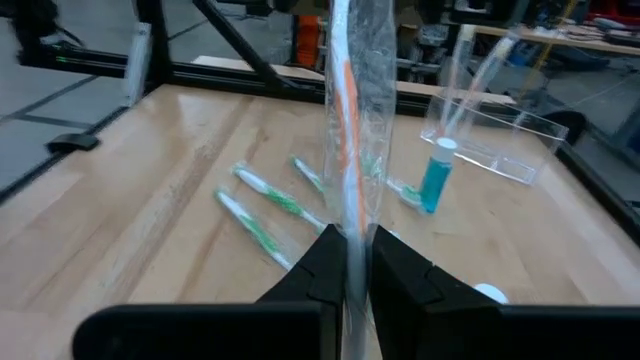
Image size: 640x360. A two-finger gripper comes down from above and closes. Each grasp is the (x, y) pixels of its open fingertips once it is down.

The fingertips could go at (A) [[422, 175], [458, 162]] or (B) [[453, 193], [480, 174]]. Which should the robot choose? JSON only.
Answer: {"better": "A", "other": "misses"}

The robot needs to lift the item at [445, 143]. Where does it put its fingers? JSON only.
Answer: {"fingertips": [[420, 158], [455, 177]]}

